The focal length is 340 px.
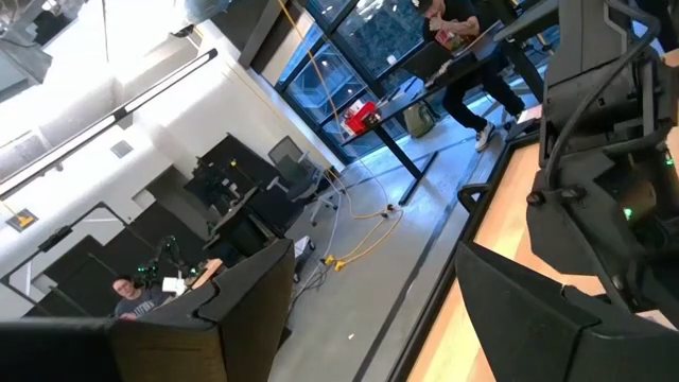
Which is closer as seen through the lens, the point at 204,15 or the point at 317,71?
the point at 204,15

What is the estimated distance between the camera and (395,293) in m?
2.26

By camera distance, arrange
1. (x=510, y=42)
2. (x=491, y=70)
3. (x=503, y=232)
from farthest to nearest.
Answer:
1. (x=491, y=70)
2. (x=510, y=42)
3. (x=503, y=232)

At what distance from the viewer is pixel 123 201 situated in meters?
3.94

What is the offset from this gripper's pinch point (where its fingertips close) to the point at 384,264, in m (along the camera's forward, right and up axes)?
(2.541, 0.312, -0.522)

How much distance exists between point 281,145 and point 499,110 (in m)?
2.85

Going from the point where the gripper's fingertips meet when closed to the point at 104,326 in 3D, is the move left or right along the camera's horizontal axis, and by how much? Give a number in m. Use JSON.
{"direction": "left", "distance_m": 0.035}

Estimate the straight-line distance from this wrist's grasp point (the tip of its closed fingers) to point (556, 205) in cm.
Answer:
18.4

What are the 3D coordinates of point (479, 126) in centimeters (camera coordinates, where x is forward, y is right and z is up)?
(293.9, 116.9, 58.2)

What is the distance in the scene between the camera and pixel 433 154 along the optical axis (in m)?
3.61

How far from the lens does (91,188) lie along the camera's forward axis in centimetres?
383.1

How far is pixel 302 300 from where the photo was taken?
3.17m

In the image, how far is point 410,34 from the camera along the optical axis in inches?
140.22

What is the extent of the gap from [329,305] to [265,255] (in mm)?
2820

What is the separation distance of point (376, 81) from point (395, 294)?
2760mm

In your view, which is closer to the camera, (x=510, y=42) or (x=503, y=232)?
(x=503, y=232)

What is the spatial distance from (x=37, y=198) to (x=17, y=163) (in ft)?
1.37

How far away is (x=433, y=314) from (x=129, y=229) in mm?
3826

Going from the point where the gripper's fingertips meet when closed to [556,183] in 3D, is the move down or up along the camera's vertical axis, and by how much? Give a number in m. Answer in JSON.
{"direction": "up", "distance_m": 0.027}

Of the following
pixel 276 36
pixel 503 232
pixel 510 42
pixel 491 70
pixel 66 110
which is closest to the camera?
pixel 503 232

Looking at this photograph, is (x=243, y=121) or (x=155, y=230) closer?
(x=155, y=230)

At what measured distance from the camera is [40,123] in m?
3.47

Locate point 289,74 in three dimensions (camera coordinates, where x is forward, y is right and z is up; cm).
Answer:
(471.0, -73.8, 164.5)

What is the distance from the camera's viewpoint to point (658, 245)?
0.649ft

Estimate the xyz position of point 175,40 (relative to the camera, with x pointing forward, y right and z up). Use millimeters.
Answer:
(4095, -2010, 1848)

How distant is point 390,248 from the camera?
9.087 feet

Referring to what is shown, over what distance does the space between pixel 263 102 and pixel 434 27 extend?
297.0 cm
